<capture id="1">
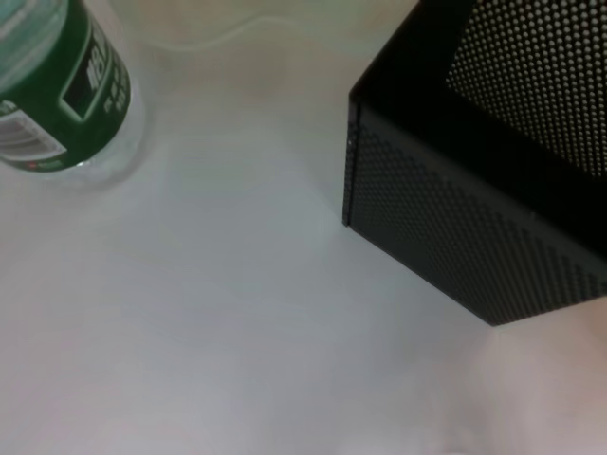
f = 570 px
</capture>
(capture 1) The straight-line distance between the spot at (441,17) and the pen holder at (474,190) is 0.046 m.
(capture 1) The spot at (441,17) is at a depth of 0.142 m.
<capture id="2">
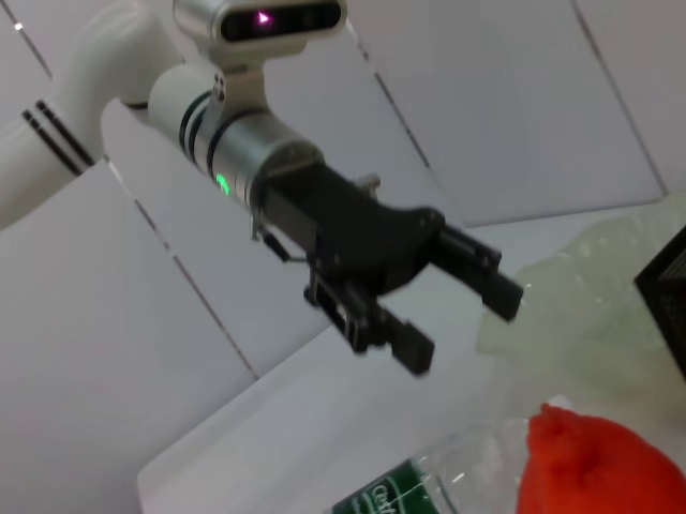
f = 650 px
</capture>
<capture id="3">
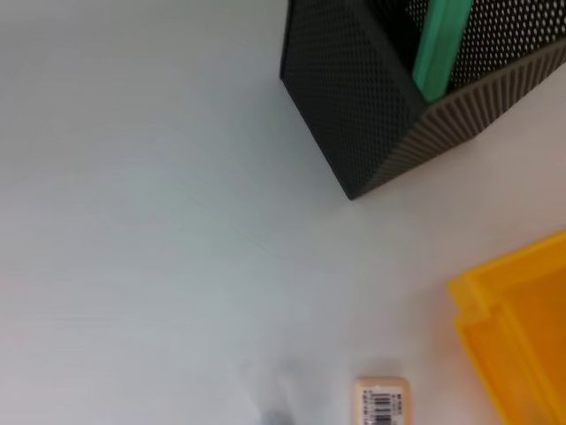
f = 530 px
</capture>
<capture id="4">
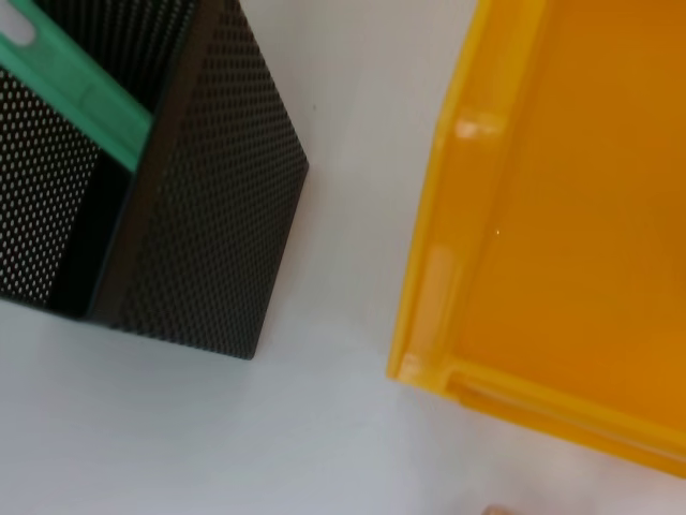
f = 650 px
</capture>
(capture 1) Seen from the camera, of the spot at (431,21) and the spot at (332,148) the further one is the spot at (332,148).
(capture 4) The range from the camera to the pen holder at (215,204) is 0.151 m.
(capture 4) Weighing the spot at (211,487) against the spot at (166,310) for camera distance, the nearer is the spot at (166,310).
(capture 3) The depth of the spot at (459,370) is 0.235 m.
